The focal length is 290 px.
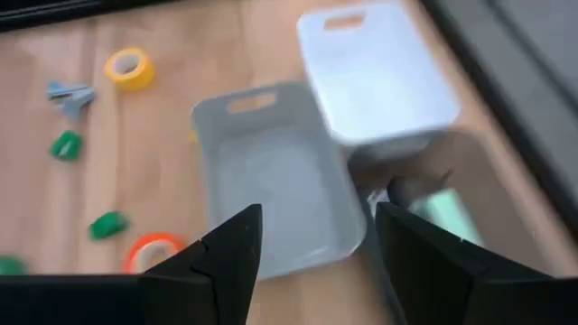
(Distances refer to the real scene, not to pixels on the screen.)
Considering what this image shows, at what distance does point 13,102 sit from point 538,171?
706 millimetres

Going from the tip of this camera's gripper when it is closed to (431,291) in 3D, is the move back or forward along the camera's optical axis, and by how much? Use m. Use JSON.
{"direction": "back", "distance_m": 0.038}

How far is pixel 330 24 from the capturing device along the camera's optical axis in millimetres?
398

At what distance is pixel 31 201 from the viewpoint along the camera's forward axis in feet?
1.185

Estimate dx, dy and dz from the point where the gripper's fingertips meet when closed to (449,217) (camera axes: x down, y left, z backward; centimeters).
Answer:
(3.1, -14.0, -16.6)

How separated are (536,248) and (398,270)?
253mm

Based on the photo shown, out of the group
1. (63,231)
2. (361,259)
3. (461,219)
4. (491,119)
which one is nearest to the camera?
(461,219)

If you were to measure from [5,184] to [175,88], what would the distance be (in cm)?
24.6

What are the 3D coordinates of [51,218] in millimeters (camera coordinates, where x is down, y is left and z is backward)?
(65, 288, -351)

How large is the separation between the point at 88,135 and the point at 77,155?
3.1cm

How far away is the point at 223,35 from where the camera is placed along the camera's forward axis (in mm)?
468

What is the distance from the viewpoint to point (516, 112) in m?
0.364

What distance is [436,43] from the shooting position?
44.2 centimetres

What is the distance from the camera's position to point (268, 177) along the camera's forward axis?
0.360m

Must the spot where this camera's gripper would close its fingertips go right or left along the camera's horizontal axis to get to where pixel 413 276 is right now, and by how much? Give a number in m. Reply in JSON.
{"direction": "right", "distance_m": 0.023}

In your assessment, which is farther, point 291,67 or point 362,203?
point 291,67

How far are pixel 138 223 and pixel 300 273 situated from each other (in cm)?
19.8

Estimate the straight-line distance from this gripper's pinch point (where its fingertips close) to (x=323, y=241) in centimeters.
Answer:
22.6

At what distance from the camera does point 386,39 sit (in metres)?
0.412

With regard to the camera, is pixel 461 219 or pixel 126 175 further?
pixel 126 175

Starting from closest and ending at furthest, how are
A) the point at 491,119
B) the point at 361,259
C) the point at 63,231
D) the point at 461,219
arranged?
the point at 461,219 → the point at 361,259 → the point at 63,231 → the point at 491,119

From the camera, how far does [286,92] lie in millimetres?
333

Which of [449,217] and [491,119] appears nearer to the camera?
[449,217]

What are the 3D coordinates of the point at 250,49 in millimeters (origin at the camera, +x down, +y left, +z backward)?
(-179, 61, -454)

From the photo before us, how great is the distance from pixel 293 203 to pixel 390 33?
0.876 feet

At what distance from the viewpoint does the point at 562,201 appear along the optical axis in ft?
1.044

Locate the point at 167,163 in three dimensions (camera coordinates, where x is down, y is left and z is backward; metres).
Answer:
(-0.001, 0.158, -0.376)
